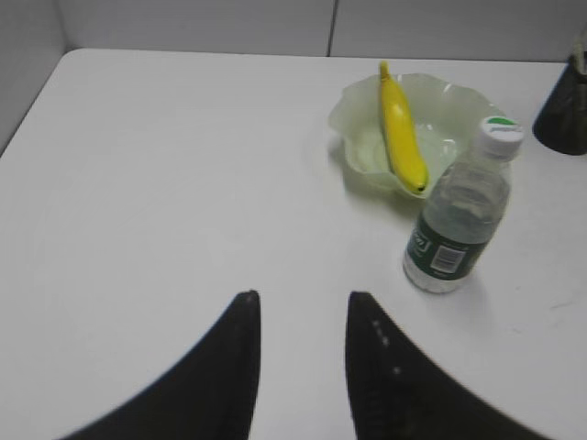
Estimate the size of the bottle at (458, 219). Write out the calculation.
True size ≈ 16.5 cm
Endpoints: (424, 289), (509, 119)
Size in pixels = √((509 - 424)² + (289 - 119)²) = 190 px
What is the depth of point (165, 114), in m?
0.581
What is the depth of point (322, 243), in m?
0.450
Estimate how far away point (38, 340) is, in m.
0.367
